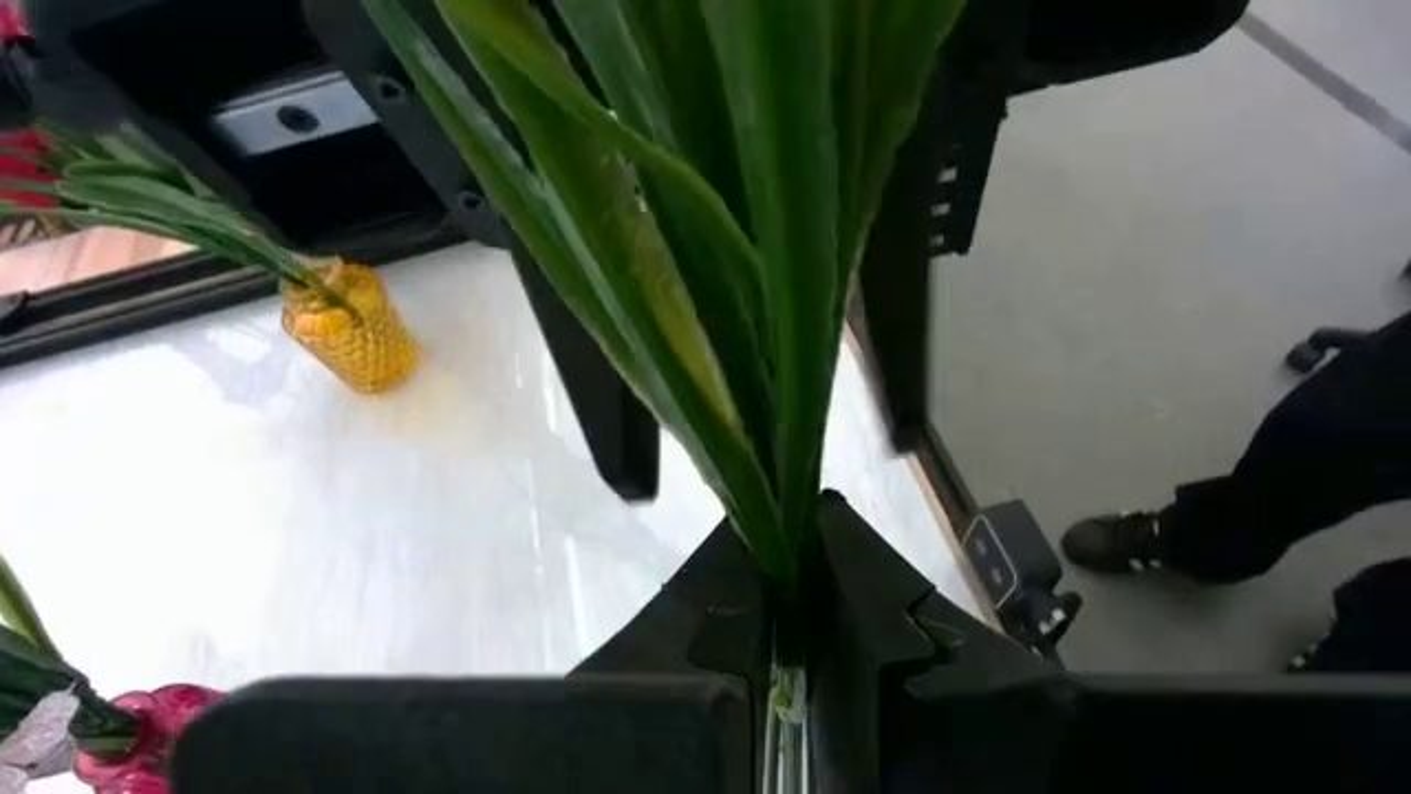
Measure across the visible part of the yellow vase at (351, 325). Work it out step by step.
Real size ≈ 6.6 cm
Edge pixels: (309, 350), (392, 303)
Size in pixels = √((392 - 309)² + (350 - 303)²) = 95 px
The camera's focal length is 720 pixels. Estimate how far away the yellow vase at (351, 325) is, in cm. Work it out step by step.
Depth = focal length × real size / size in pixels = 720 × 6.6 / 95 = 50.0 cm
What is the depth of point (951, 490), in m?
0.45
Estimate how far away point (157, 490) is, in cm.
52.8
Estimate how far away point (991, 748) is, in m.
0.04
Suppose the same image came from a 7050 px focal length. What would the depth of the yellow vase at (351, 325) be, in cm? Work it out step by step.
Depth = focal length × real size / size in pixels = 7050 × 6.6 / 95 = 489.8 cm
